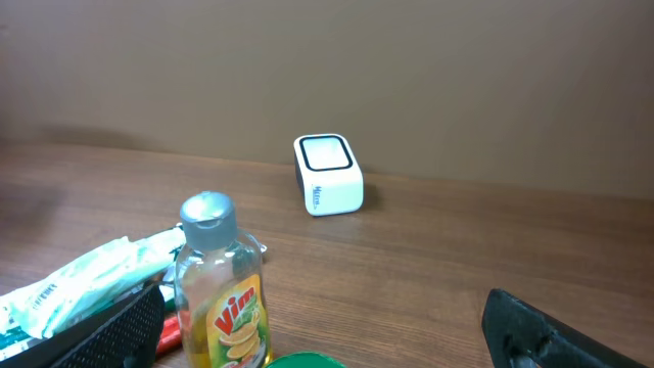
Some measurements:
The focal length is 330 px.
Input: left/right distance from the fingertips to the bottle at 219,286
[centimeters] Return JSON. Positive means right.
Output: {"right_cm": -6.4}
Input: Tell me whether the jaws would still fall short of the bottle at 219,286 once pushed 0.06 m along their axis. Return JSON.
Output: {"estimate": true}
